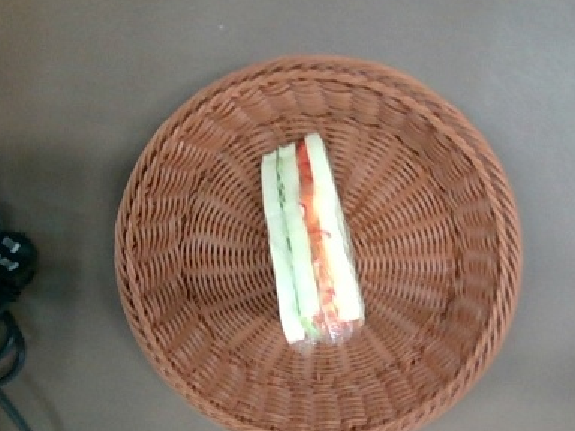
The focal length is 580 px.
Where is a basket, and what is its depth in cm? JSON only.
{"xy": [190, 337], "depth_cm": 47.1}
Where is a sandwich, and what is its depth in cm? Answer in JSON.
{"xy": [313, 247], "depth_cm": 36.9}
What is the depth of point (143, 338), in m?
0.44
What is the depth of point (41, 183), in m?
0.46
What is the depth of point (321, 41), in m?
0.42
